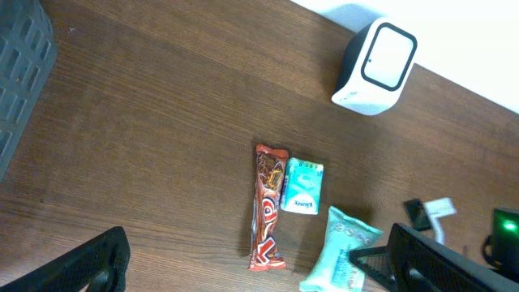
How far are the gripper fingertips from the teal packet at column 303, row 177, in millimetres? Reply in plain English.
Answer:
Measured from the fingertips, the teal packet at column 303, row 177 is 290 mm away.
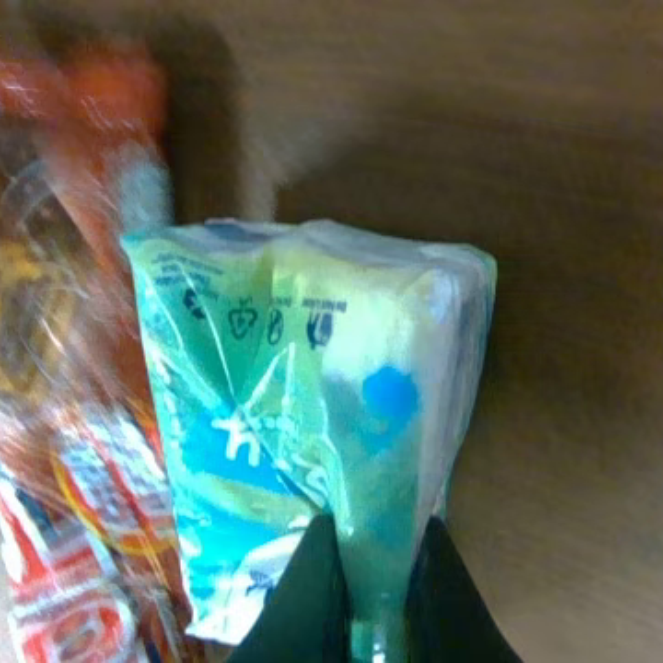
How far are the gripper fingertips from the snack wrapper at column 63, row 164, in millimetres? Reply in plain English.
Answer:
Measured from the fingertips, the snack wrapper at column 63, row 164 is 83 mm away.
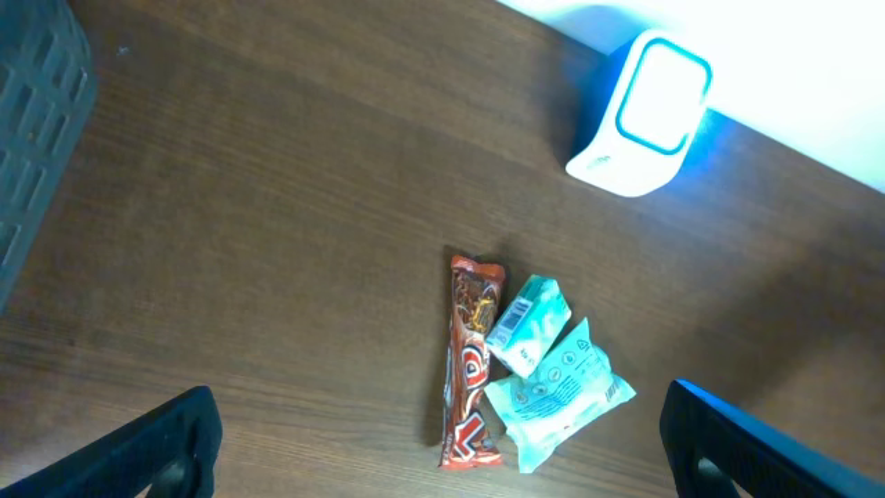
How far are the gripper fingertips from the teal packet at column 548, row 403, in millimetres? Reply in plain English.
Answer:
Measured from the fingertips, the teal packet at column 548, row 403 is 307 mm away.
